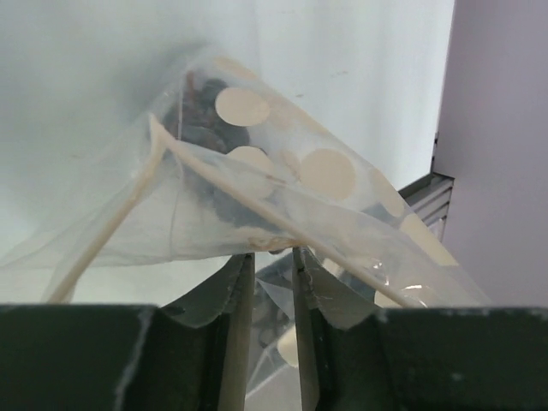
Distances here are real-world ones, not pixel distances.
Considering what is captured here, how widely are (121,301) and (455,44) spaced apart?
1.858 ft

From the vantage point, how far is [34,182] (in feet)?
0.65

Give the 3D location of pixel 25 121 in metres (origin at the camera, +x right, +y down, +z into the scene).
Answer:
(-0.141, -0.046, 0.184)

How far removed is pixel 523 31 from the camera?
1.453 feet

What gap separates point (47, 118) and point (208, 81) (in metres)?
0.10

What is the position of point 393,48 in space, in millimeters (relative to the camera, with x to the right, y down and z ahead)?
(130, -173, 368)

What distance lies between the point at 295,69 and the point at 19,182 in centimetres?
22.1

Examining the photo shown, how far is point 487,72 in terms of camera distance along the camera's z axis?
0.49 metres

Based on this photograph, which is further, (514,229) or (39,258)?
(514,229)

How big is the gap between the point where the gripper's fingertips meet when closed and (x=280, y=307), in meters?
0.24

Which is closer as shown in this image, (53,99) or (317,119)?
(53,99)

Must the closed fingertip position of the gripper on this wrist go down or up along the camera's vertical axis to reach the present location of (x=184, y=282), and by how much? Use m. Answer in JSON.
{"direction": "down", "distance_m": 0.050}

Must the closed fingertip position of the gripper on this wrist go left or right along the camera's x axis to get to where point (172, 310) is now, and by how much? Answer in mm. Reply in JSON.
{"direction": "left", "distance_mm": 21}

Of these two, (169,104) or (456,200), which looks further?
(456,200)

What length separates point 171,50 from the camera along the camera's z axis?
221 mm

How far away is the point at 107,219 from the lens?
21.7cm

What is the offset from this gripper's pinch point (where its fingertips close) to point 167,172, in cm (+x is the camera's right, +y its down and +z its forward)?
(-6.9, -3.8, 6.5)

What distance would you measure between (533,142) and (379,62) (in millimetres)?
297

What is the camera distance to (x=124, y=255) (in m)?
0.24

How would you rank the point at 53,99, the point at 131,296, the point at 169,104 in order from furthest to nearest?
1. the point at 131,296
2. the point at 169,104
3. the point at 53,99

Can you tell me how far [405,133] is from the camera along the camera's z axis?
1.446ft

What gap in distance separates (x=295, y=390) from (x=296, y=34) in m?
0.44

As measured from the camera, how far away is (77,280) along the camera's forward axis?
22.5 centimetres

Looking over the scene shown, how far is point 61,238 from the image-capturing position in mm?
213

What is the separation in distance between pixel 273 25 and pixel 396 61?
0.18 meters

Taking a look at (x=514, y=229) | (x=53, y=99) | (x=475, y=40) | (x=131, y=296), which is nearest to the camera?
(x=53, y=99)

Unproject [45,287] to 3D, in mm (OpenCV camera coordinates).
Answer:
(-149, 53, 211)
